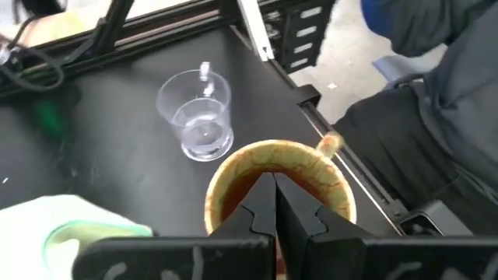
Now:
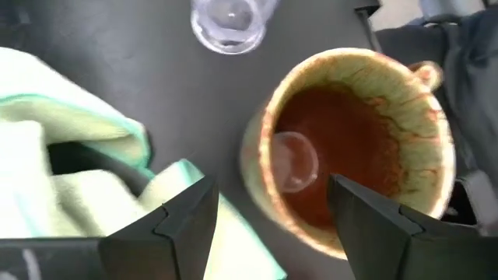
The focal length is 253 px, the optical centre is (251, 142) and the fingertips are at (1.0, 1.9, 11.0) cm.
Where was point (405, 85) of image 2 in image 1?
[306, 154]
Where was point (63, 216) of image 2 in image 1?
out of view
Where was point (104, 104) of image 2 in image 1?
[122, 218]
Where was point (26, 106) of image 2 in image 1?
[71, 230]
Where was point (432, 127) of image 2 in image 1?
[334, 177]
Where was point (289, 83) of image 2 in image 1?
[219, 174]
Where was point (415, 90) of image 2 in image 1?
[313, 156]
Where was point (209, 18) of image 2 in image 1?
[190, 142]
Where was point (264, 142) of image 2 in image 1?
[207, 215]
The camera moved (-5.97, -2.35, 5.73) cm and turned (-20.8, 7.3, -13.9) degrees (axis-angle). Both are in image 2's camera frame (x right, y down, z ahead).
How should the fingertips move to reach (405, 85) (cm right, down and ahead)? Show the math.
Match in image 1: (306, 154)
Lens distortion: small
Without the rotation = (306, 154) rotated by (20.8, -7.3, 13.9) degrees = (281, 70)
Disparity in x = 281 - 405 = -124 px
Pixels from centre = 281 - 251 = 30 px
Depth = (focal length * move right - pixels from centre * move ahead) / disparity = (253 * (-5.97) - 30 * 5.73) / (-124) = (-1510.41 - 171.9) / (-124) = -1682.31 / (-124) = 13.6 cm
Right of the camera ~ 8.5 cm
Down from the camera ~ -3.1 cm
Offset = (right, down, depth) - fingertips = (8.5, -3.1, 13.6) - (1.0, 1.9, 11.0) = (7.5, -5.0, 2.6) cm
Is that point where the fingertips would close? no
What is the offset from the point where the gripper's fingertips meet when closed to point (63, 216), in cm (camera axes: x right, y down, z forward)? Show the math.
Match in image 1: out of view, so can't triangulate
Depth by eye ~ 13.5 cm
Right of the camera ~ -10.2 cm
Down from the camera ~ 4.0 cm
Offset = (right, down, depth) - fingertips = (-10.2, 4.0, 13.5) - (1.0, 1.9, 11.0) = (-11.2, 2.1, 2.5) cm
Is that point where the fingertips would close? no
